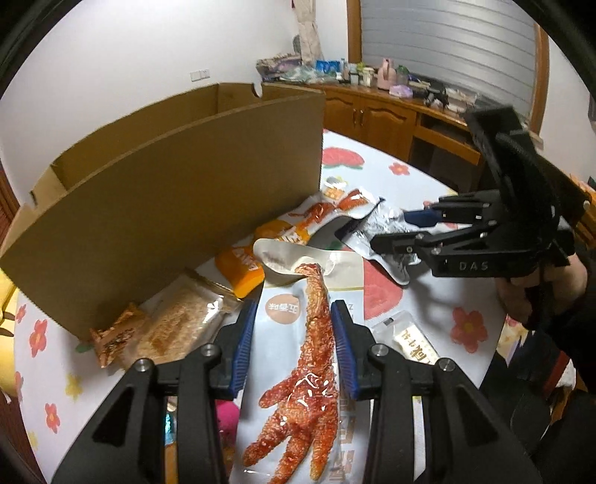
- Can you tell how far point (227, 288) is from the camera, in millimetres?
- 165 mm
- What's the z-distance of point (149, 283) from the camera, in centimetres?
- 16.3 cm
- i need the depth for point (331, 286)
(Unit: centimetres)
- 13.7 cm
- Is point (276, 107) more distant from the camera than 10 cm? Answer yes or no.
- yes
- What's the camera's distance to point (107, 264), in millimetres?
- 124 mm
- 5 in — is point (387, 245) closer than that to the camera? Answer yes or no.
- no
